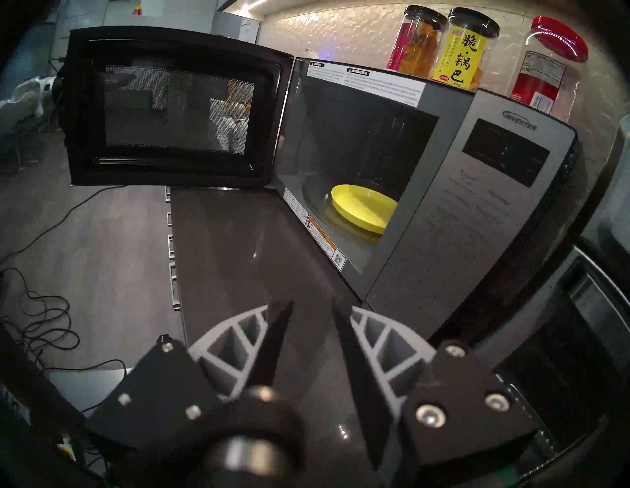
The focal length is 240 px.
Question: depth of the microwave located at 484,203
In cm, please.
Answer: 17.3

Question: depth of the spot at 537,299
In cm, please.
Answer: 14.6

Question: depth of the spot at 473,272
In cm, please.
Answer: 18.4

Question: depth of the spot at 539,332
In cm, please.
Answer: 14.3

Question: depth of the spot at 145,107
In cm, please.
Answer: 38.8

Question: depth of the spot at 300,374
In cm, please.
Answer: 25.5

